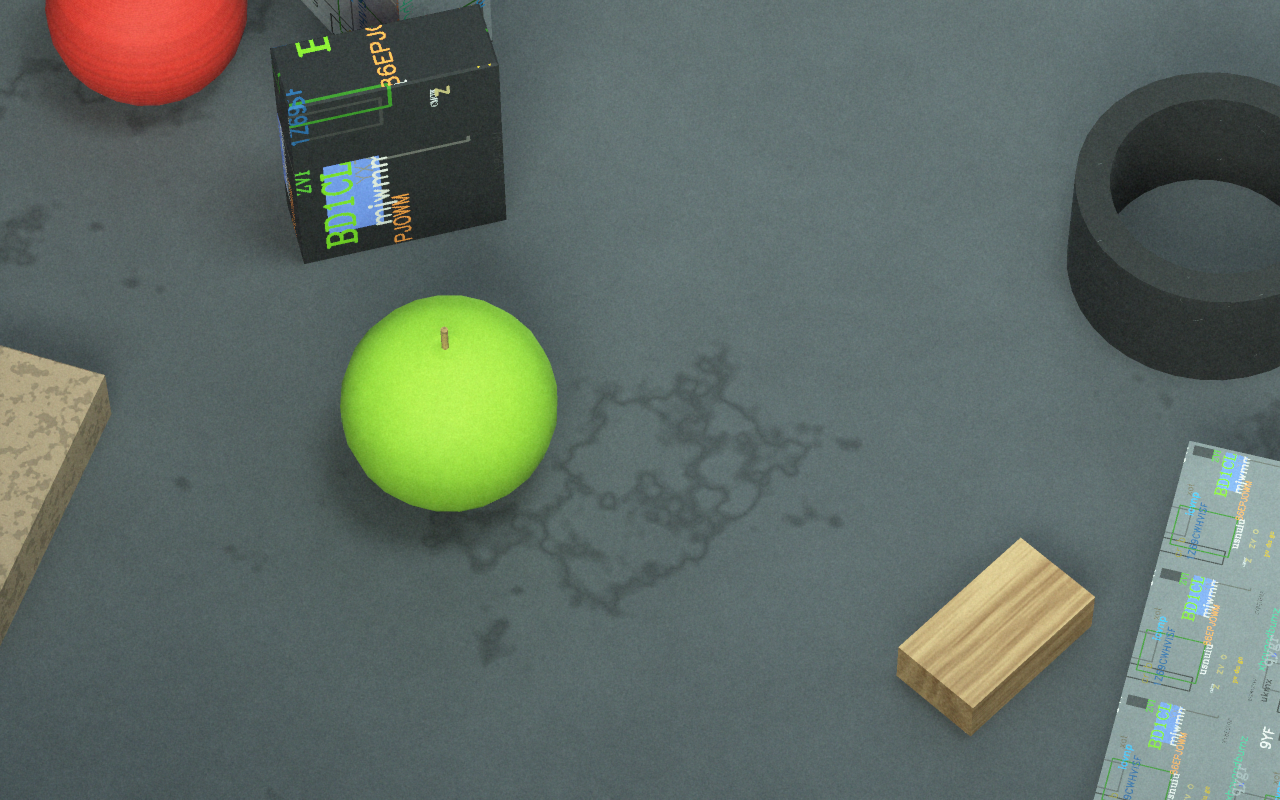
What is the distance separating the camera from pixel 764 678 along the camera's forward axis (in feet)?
5.692

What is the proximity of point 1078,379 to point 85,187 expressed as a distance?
14.43 inches

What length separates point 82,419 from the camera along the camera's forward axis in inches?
69.50

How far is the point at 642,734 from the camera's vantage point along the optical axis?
1723mm

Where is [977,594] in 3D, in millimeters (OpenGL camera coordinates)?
(115, -66, -1731)

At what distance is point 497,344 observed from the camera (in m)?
1.733

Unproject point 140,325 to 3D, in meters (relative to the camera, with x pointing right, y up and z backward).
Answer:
(-0.178, 0.027, -1.818)

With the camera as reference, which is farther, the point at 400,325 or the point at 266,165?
the point at 266,165

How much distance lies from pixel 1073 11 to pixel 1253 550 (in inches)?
10.17

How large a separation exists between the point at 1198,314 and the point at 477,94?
26.2cm

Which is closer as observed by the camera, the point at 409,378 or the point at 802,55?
the point at 409,378

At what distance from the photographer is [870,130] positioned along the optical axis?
1.865 m

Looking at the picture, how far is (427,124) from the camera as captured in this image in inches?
70.21

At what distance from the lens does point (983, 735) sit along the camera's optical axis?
5.649ft

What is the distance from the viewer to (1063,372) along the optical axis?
180.4 centimetres

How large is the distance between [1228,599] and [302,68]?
36.7 centimetres

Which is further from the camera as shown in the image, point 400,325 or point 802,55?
point 802,55
